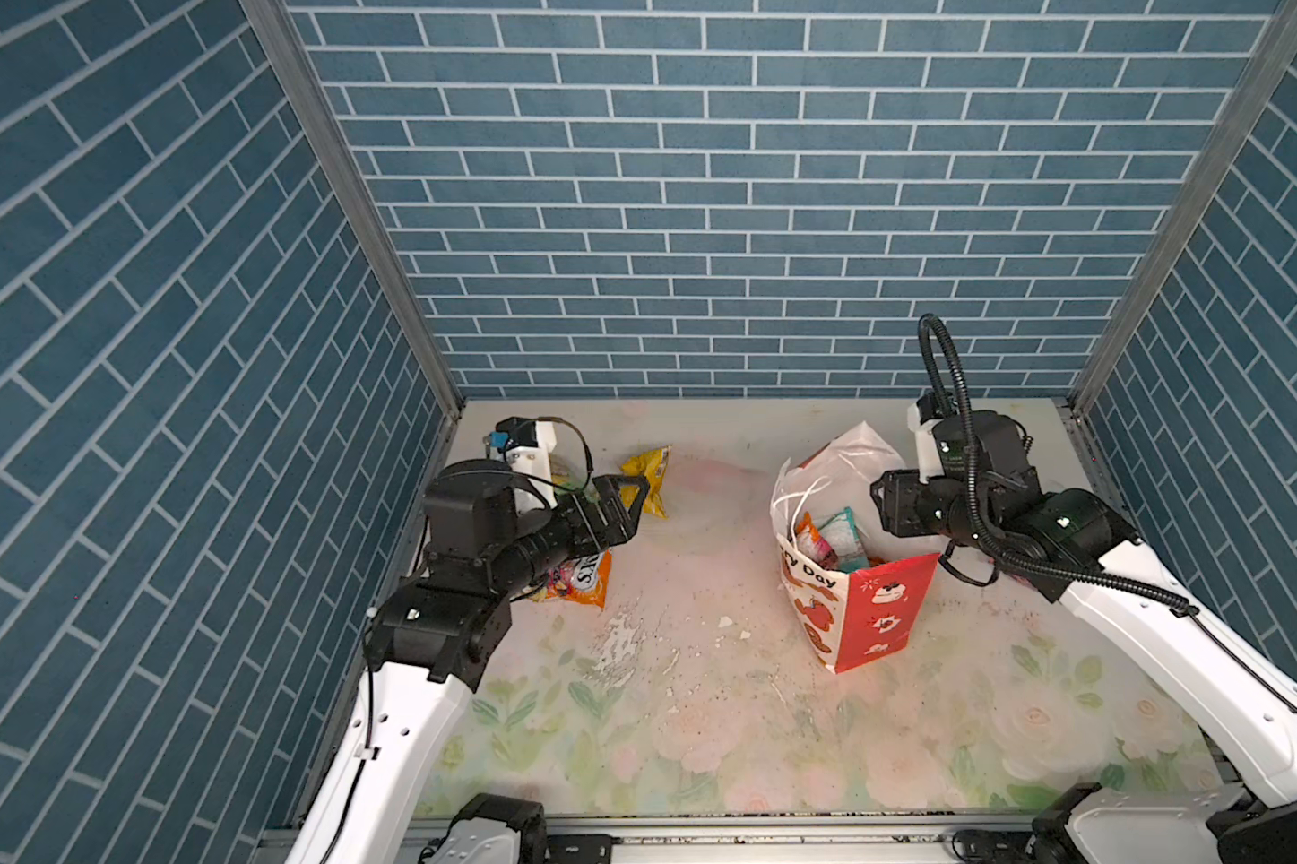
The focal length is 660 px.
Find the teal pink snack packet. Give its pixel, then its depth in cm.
(838, 541), 96.8 cm
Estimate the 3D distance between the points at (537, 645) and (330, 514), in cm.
33.8
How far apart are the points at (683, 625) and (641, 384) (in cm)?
50.9
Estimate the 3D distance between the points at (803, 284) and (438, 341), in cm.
66.0
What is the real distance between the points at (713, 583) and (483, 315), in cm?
61.5
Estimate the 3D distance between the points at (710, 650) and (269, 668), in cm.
53.9
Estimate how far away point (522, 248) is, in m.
1.05
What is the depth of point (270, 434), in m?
0.80
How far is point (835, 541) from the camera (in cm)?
96.8
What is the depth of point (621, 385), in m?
1.28
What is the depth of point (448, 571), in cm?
52.4
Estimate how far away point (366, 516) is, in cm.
101.3
